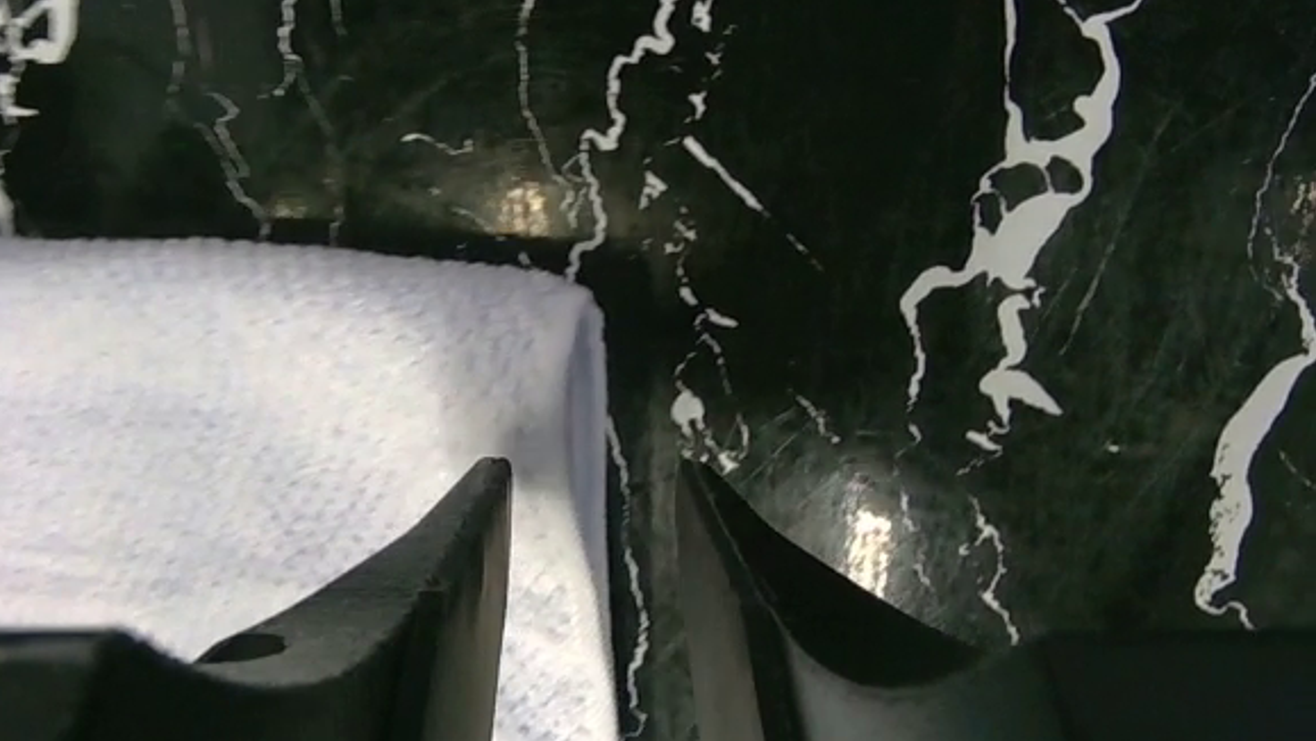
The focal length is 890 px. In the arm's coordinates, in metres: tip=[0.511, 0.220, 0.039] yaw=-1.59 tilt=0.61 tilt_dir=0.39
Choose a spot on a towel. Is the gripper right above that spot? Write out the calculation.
Towel: pixel (151, 439)
Going straight down, the gripper lands at: (629, 424)
Error right in the image ≈ -0.105 m
Error up in the image ≈ -0.010 m
Image right, in the arm's axes = (cos(yaw), sin(yaw)) = (cos(-1.59), sin(-1.59)) = (-0.019, -1.000)
Image up, in the arm's axes = (-sin(yaw), cos(yaw)) = (1.000, -0.019)
Move = error right × image right + error up × image up = -0.105 × (-0.019, -1.000) + (-0.010) × (1.000, -0.019) = (-0.008, 0.105) m
Goal = tip + move = (0.511, 0.220) + (-0.008, 0.105) = (0.503, 0.325) m
Length of the move = √((-0.008)² + 0.105²) = 0.105 m
Lined up (within 0.02 m)? 0.105 ≥ 0.02, so no
